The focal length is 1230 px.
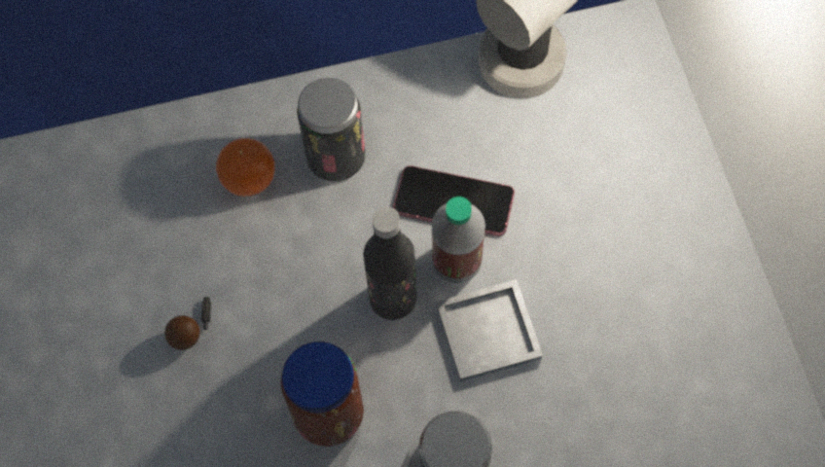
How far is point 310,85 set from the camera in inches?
59.17

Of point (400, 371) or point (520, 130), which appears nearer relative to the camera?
point (400, 371)

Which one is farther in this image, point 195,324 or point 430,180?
point 430,180

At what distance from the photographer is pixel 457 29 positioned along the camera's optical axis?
2440 millimetres

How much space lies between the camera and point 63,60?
2.427m

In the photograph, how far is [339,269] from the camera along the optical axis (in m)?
1.554

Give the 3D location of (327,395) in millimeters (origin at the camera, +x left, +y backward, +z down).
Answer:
(92, -1332, 176)

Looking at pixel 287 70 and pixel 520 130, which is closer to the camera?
pixel 520 130

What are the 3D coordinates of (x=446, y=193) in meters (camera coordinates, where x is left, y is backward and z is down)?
(-0.043, -1.587, -0.052)

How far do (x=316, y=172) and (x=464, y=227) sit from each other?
256mm

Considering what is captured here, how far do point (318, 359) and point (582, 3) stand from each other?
1.338m

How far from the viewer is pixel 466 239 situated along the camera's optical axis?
1442mm

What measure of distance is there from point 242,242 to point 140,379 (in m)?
0.215

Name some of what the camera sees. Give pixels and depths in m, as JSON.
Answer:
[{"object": "jar", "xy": [322, 393], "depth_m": 1.333}, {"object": "phone", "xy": [442, 186], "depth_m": 1.591}]

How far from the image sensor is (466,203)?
142.2 centimetres

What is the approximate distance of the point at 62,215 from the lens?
1.593 m

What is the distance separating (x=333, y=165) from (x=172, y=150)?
0.230 meters

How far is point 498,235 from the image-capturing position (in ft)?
5.138
